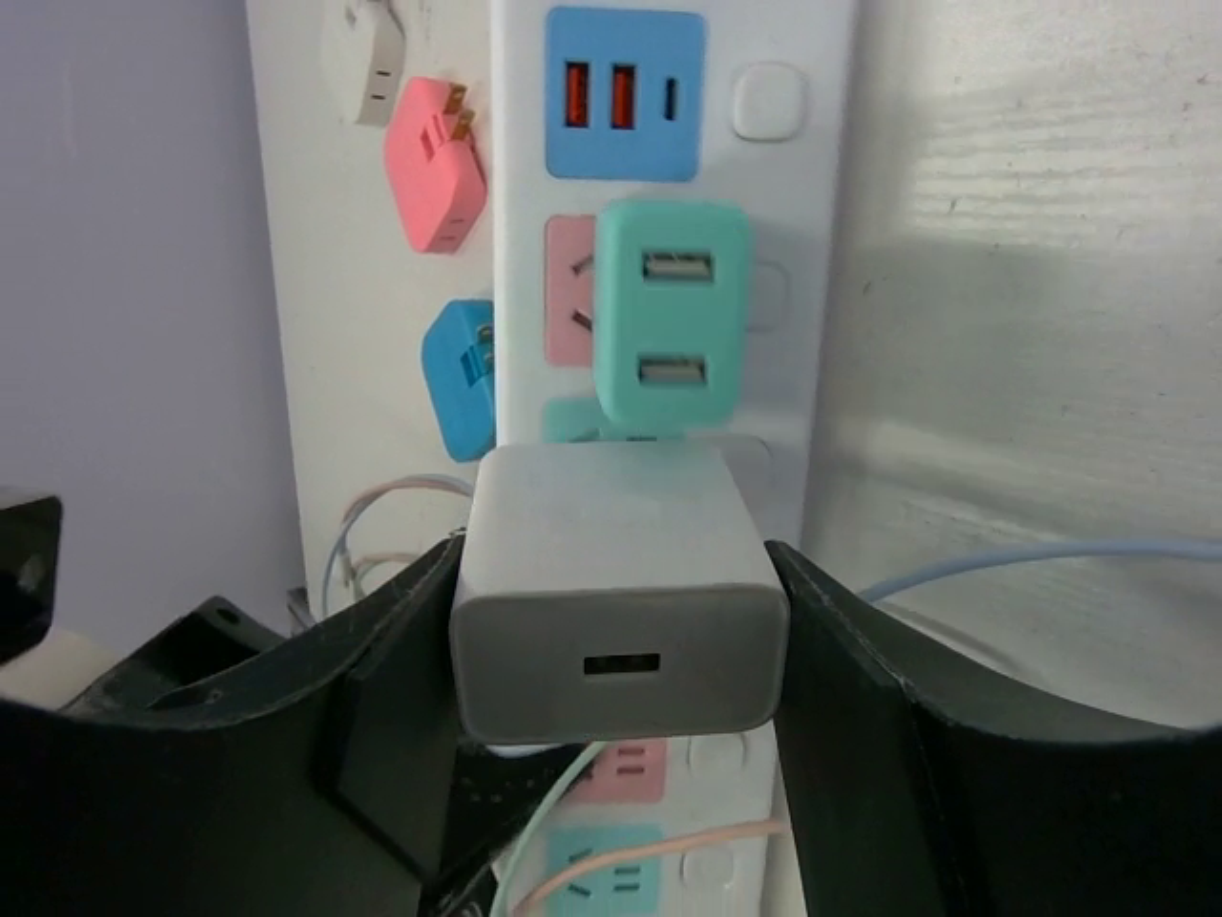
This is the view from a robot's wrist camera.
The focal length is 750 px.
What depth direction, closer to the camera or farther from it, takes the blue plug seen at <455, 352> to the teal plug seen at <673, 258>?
closer
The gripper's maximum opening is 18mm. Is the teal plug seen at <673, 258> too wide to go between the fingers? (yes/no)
yes
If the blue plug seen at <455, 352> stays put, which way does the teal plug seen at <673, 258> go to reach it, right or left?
left
